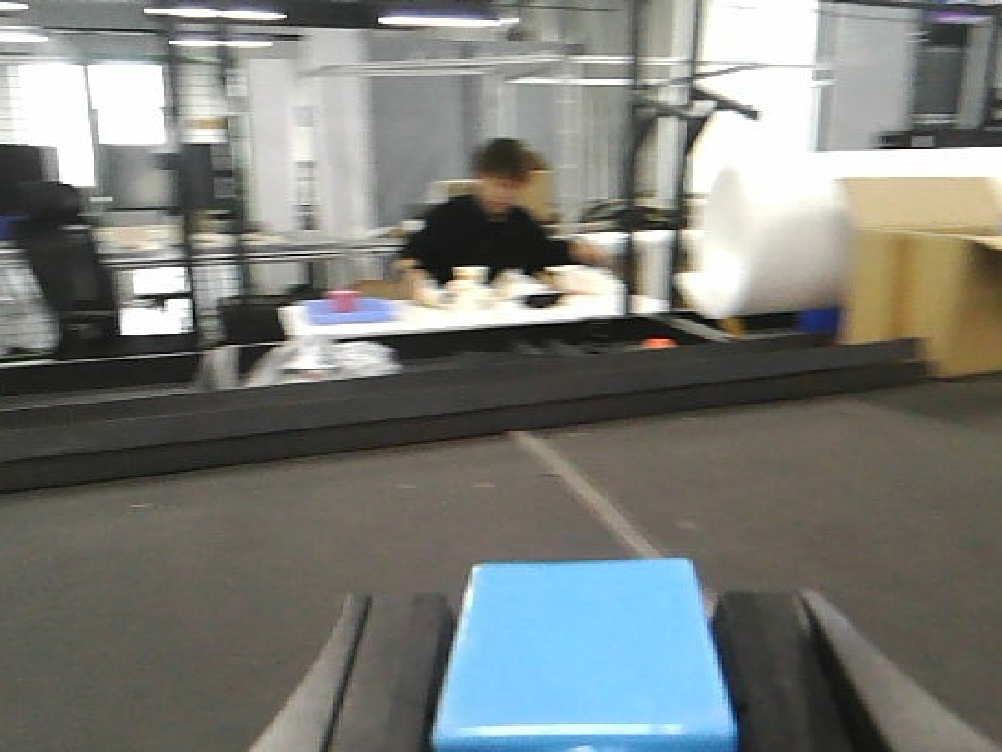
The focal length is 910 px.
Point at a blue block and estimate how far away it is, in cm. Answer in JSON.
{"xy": [582, 682], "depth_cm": 9.0}
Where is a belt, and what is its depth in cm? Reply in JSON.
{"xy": [175, 555], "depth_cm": 92.6}
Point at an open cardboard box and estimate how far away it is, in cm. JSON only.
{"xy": [984, 277], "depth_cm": 147.5}
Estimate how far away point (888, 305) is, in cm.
157.0
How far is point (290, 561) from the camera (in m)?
0.913
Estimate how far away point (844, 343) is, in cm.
157.2
